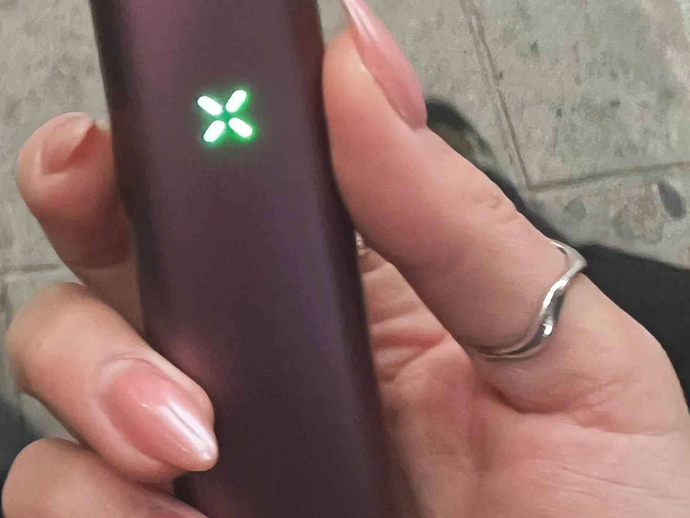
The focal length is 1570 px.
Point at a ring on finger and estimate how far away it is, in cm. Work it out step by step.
Location: (545, 312)
Edges: (511, 359), (581, 256)
Size in pixels = √((581 - 511)² + (359 - 256)²) = 125 px
Real size ≈ 1.7 cm
Depth = focal length × real size / size in pixels = 1570 × 1.7 / 125 = 21.4 cm
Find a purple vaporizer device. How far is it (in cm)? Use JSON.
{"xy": [246, 230], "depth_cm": 20.5}
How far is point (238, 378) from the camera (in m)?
0.208
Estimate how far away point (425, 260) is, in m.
0.212
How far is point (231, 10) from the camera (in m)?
0.200
